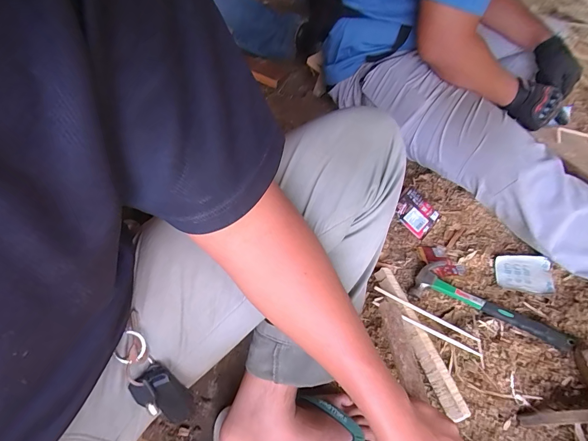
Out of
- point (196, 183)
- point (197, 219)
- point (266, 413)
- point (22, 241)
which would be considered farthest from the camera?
point (266, 413)

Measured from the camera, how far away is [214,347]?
0.383 m

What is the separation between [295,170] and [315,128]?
2.20 inches

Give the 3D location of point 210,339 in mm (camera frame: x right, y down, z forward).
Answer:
(-90, 129, 369)

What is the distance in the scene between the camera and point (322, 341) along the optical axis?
12.51 inches

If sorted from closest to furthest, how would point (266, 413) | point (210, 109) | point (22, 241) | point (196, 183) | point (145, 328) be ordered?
point (22, 241), point (210, 109), point (196, 183), point (145, 328), point (266, 413)

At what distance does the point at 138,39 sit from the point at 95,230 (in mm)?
104

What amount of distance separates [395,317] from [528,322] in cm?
29.1

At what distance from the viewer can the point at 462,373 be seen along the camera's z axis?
0.564 meters

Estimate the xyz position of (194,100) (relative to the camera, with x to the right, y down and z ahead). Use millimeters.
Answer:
(-57, -69, 195)

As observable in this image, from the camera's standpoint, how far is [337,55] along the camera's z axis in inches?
32.81

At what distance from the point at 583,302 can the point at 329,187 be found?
1.851 ft

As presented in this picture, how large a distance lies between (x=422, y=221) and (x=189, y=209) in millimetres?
600

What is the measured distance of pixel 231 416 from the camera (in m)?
0.479

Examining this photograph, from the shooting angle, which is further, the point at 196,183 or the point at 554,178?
the point at 554,178

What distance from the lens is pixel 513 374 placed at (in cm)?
53.1

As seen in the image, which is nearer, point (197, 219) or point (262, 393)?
point (197, 219)

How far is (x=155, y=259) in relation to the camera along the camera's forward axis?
356 mm

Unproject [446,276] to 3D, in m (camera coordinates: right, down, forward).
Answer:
(0.296, 0.109, 0.656)

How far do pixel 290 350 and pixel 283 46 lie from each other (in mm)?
1208

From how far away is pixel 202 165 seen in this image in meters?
0.218

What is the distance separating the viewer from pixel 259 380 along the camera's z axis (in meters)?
0.457
